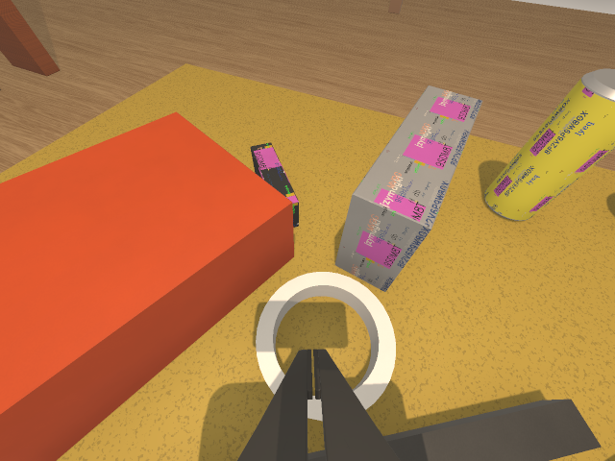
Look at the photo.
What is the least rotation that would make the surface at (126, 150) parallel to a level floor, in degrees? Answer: ~0°
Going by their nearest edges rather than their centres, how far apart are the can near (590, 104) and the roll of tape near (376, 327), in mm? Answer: ~187 millimetres
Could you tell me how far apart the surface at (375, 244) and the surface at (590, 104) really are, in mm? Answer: ~189 millimetres
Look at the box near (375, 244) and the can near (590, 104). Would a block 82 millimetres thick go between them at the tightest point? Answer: no
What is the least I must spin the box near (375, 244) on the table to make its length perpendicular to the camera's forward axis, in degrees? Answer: ~59°
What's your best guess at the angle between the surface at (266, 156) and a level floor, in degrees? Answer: ~0°
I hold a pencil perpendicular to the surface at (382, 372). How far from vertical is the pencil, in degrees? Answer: ~0°
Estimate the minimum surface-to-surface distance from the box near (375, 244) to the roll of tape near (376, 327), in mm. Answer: ~15 millimetres
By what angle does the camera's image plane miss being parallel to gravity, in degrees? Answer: ~55°
